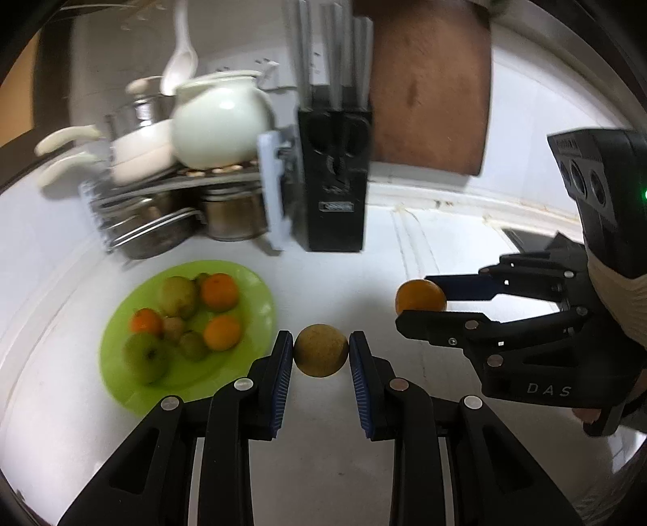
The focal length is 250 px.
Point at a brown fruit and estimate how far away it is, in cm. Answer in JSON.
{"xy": [320, 350], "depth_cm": 11.5}
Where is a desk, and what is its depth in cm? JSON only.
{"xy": [364, 263], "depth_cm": 33.9}
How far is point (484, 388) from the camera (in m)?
0.077
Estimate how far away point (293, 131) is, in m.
0.359
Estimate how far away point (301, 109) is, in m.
0.231
